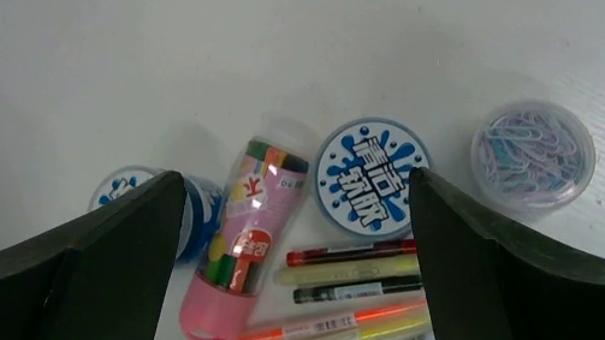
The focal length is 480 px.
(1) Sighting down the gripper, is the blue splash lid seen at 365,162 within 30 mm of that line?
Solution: no
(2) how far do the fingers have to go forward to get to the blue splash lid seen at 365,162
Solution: Depth-wise, along the approach, the blue splash lid seen at 365,162 lies in front of the fingers by 59 mm.
